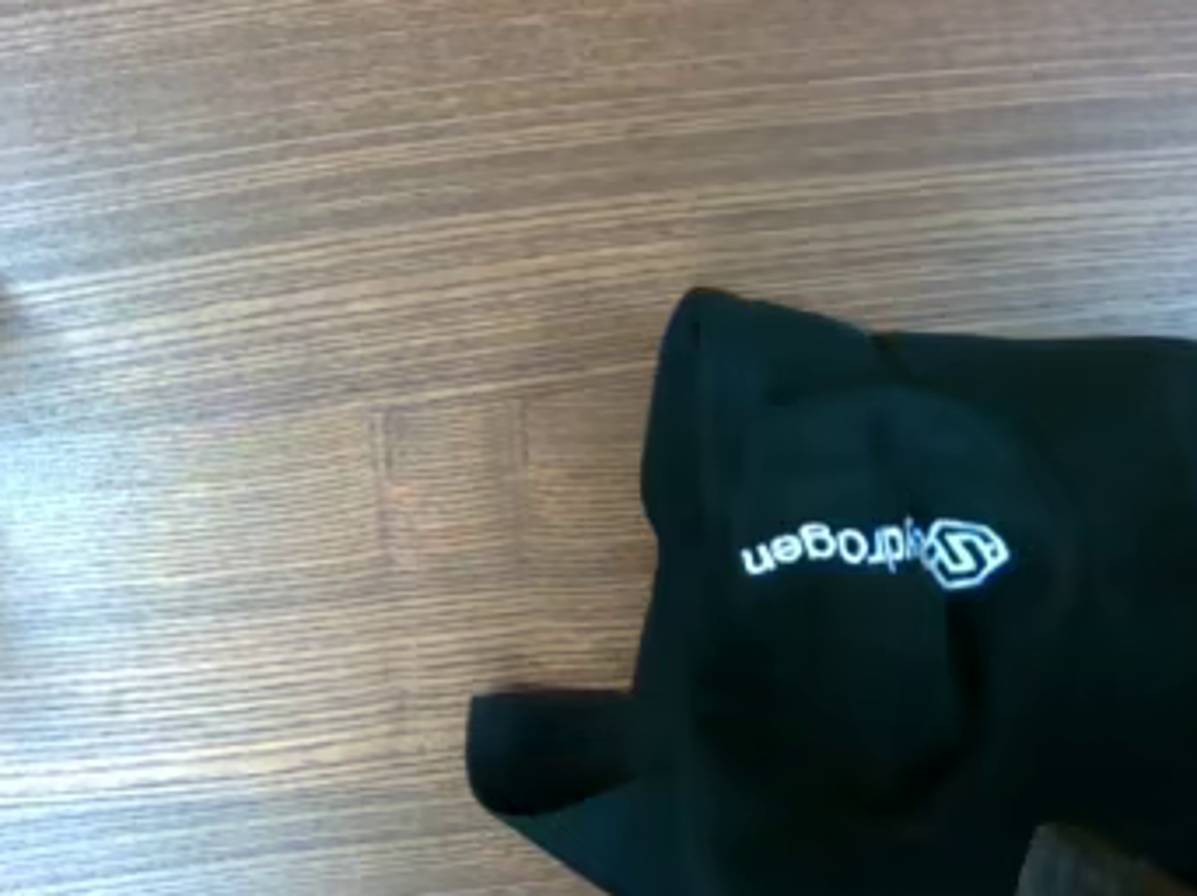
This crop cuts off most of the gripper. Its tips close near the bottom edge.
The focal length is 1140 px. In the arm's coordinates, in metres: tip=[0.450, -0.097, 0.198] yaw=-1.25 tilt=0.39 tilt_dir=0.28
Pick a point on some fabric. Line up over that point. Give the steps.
Fabric: pixel (1146, 593)
Going straight down, the gripper lands at: (455, 556)
Error right in the image: about 0.175 m
Error up in the image: about -0.006 m
Image right, in the arm's axes = (cos(yaw), sin(yaw)) = (cos(-1.25), sin(-1.25)) = (0.315, -0.949)
Image up, in the arm's axes = (-sin(yaw), cos(yaw)) = (0.949, 0.315)
Move = error right * image right + error up * image up = 0.175 * (0.315, -0.949) + (-0.006) * (0.949, 0.315) = (0.049, -0.168) m
New position = tip + move = (0.450, -0.097) + (0.049, -0.168) = (0.499, -0.265) m
Length of the move = sqrt(0.049^2 + (-0.168)^2) = 0.175 m
Lined up before moving (within 0.02 m)? 0.175 >= 0.02, so no
